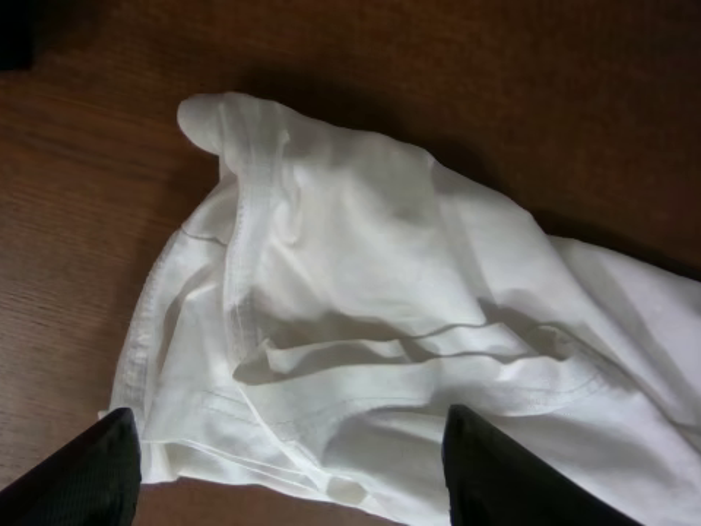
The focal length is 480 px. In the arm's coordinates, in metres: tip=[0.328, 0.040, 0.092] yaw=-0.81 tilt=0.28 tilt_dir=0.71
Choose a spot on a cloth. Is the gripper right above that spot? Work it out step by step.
Cloth: pixel (367, 298)
Going straight down, the gripper lands at: (290, 312)
Offset right in the image ≈ 0.029 m
Offset up in the image ≈ 0.006 m
Image right, in the arm's axes = (cos(yaw), sin(yaw)) = (cos(-0.81), sin(-0.81)) = (0.689, -0.724)
Image up, in the arm's axes = (-sin(yaw), cos(yaw)) = (0.724, 0.689)
Move = offset right · image right + offset up · image up = 0.029 · (0.689, -0.724) + 0.006 · (0.724, 0.689) = (0.024, -0.017) m
Target = tip + move = (0.328, 0.040) + (0.024, -0.017) = (0.352, 0.023) m
Length of the move = √(0.024² + (-0.017)²) = 0.029 m
Lined up (within 0.02 m)? 0.029 ≥ 0.02, so no
